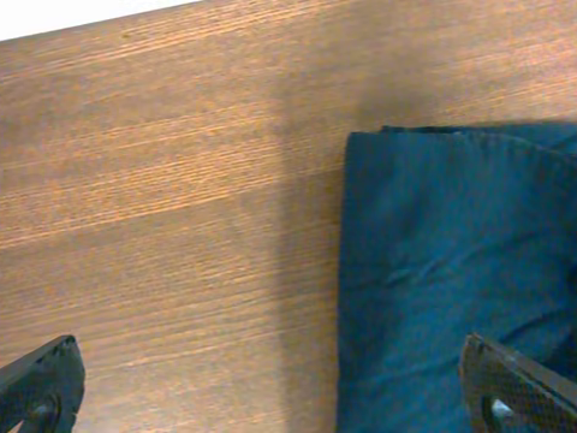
The z-distance from the camera to the spot at x=42, y=309 is 10 in.
The z-distance from the camera to the spot at x=566, y=319 is 11 in.
The z-distance from the camera to the spot at x=179, y=158 is 11 in.
The z-distance from the camera to the spot at x=406, y=345 is 10 in.
The z-distance from the camera to the spot at x=16, y=414 is 3 in.
The z-distance from the camera to the spot at x=442, y=101 is 12 in.
